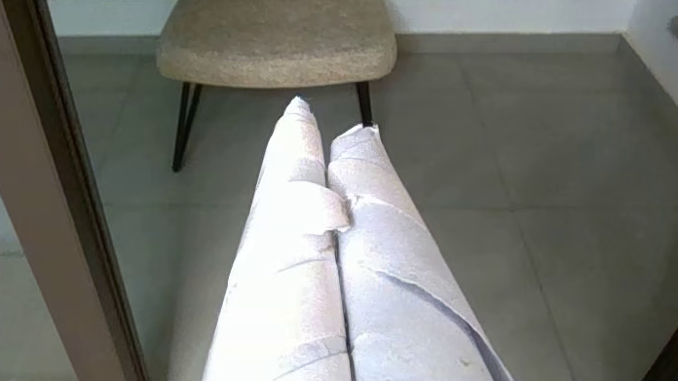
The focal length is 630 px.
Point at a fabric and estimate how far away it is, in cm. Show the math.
Position in the image: (257, 33)
Opposite edges: (161, 33), (392, 30)
Apparent span = √((392 − 161)² + (33 − 30)²) = 231 px
Actual span ≈ 60.9 cm
Distance = focal length × actual span ÷ apparent span = 630 × 60.9 ÷ 231 = 166.1 cm
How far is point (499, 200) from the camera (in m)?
1.745
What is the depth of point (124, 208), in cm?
176.6
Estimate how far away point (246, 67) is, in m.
1.603
